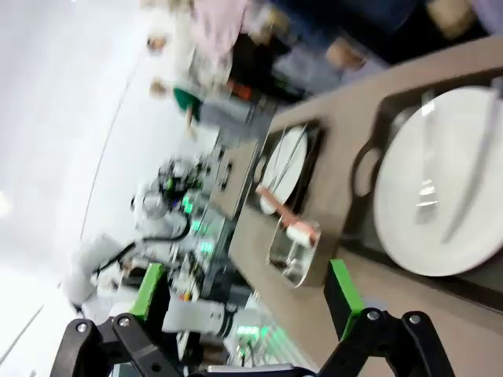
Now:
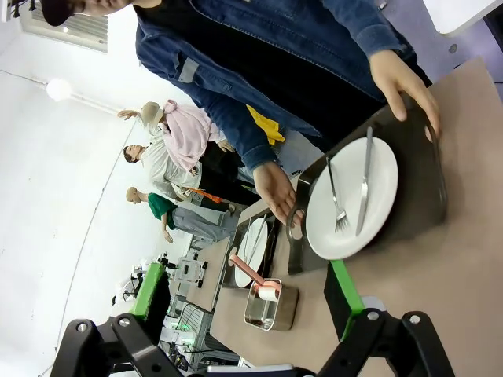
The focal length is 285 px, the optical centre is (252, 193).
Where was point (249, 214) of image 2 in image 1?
[284, 121]
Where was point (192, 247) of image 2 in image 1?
[218, 144]
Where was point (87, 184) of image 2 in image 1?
[109, 83]
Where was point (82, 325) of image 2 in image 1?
on the gripper
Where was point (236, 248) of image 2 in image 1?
[264, 160]
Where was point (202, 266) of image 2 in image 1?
[226, 169]
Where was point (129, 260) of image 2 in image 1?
[151, 158]
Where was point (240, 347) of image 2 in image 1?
[259, 287]
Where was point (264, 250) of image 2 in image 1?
[299, 174]
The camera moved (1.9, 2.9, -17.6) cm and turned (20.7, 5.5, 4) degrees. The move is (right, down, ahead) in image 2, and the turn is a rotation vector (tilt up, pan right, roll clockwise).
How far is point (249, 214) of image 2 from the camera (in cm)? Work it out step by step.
Match in image 1: (284, 121)
Lens distortion: small
Corrected for the turn = (284, 121) rotated by (-20.7, -5.5, -4) degrees = (254, 225)
Parallax in y = 225 - 214 = 11 px
Pixels from centre = 225 - 193 = 32 px
Depth = (focal length × move down - pixels from centre × move ahead) / parallax = (285 × 2.9 - 32 × (-17.6)) / 11 = (826.5 - (-563.2)) / 11 = 1389.7 / 11 = 126.3 cm
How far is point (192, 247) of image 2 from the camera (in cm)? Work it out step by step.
Match in image 1: (218, 144)
Lens distortion: small
Corrected for the turn = (218, 144) rotated by (-20.7, -5.5, -4) degrees = (190, 252)
Parallax in y = 252 - 247 = 5 px, too small to triangulate
Depth by eye ≈ 443.1 cm
